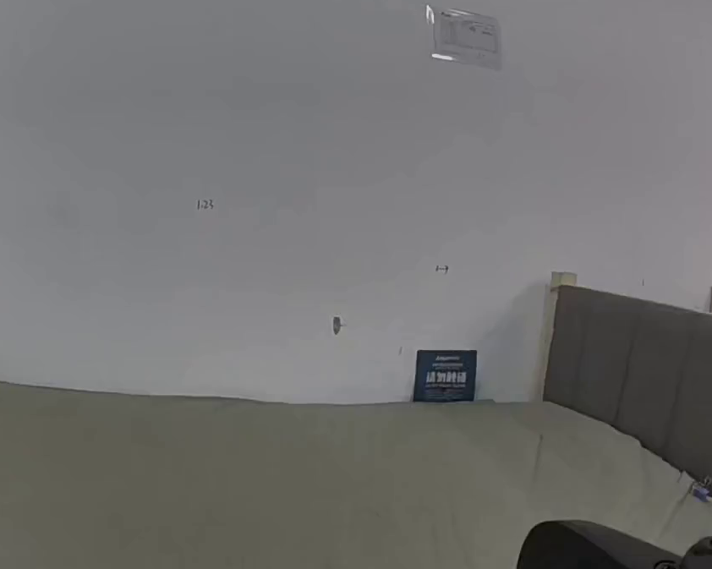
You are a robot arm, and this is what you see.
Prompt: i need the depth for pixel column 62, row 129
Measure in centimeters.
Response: Around 99.4 cm.

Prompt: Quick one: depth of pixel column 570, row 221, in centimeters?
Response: 132.0 cm or so.

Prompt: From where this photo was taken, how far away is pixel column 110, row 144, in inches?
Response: Somewhere near 40.4 in.

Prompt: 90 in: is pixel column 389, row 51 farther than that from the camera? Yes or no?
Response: No.

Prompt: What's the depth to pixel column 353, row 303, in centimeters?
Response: It's 120.2 cm away.

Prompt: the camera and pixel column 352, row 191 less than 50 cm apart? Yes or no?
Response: No.

